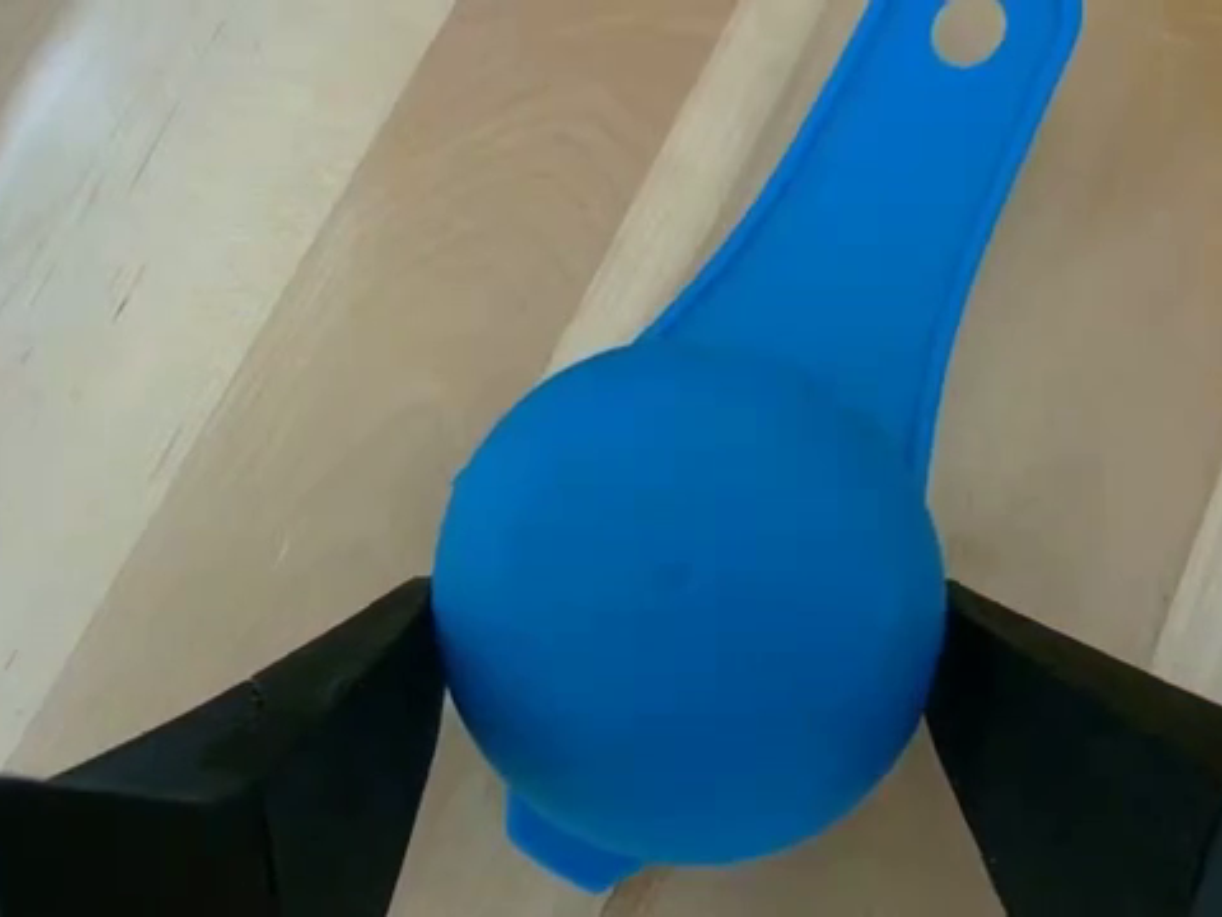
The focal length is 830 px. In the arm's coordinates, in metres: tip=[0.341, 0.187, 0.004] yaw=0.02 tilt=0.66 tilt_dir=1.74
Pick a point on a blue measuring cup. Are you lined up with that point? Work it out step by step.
Blue measuring cup: at (698, 612)
Where the gripper would land if lowered straight down: (676, 611)
Error right in the image ≈ 0.003 m
Error up in the image ≈ -0.003 m
Image right, in the arm's axes = (cos(yaw), sin(yaw)) = (cos(0.02), sin(0.02)) = (1.000, 0.020)
Image up, in the arm's axes = (-sin(yaw), cos(yaw)) = (-0.020, 1.000)
Move = error right × image right + error up × image up = 0.003 × (1.000, 0.020) + (-0.003) × (-0.020, 1.000) = (0.003, -0.003) m
Target = tip + move = (0.341, 0.187) + (0.003, -0.003) = (0.344, 0.184) m
Distance to move = √(0.003² + (-0.003)²) = 0.004 m
Lined up (within 0.02 m)? 0.004 < 0.02, so yes
